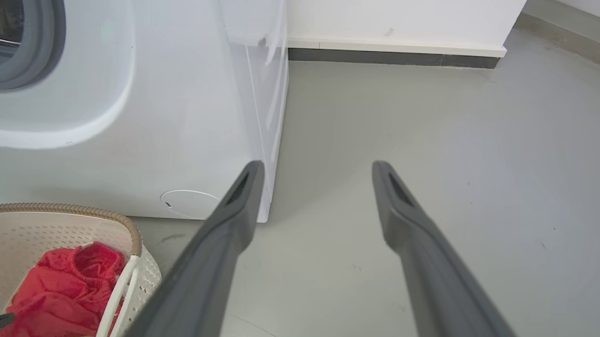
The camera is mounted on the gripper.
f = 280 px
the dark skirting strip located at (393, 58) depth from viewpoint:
0.854 m
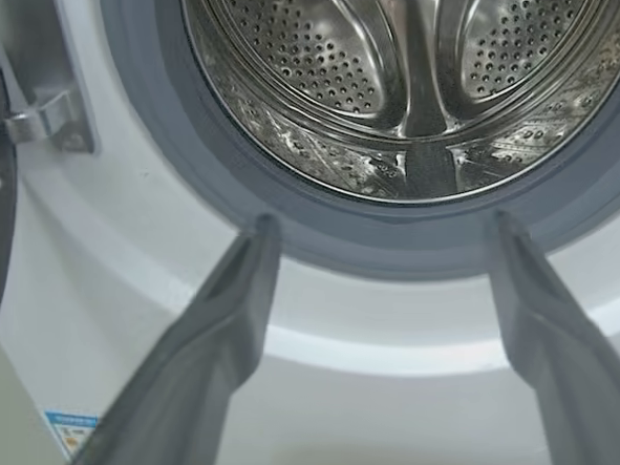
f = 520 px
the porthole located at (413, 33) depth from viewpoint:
0.633 m
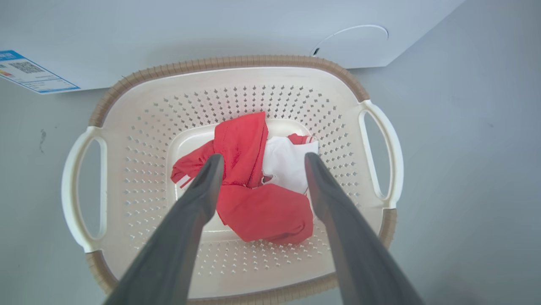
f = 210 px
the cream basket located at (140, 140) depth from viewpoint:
0.281 m
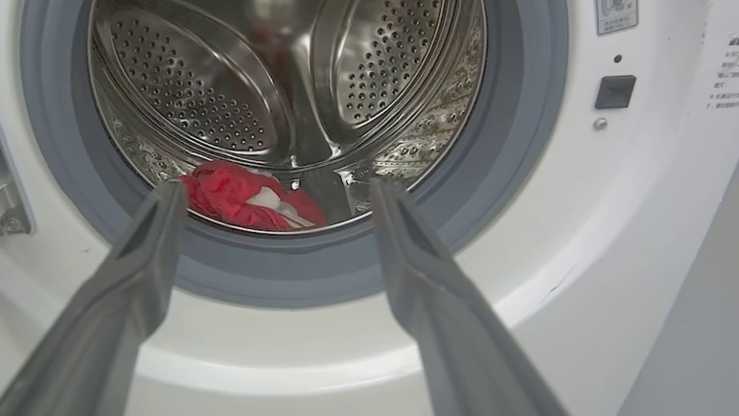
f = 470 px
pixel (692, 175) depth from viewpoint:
0.366 m
